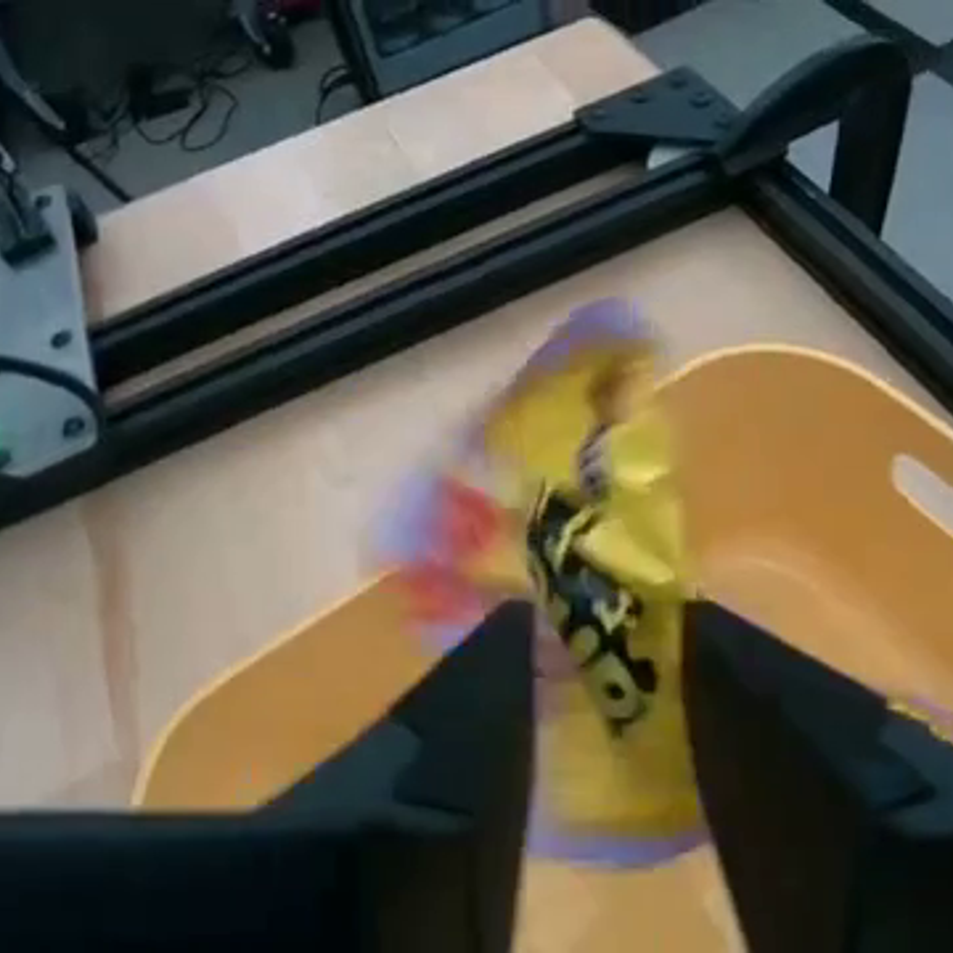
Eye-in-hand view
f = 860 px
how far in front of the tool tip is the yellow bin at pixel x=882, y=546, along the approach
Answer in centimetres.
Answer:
11.9 centimetres
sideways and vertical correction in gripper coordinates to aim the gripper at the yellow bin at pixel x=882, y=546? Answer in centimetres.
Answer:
right: 8.7 centimetres and down: 4.4 centimetres
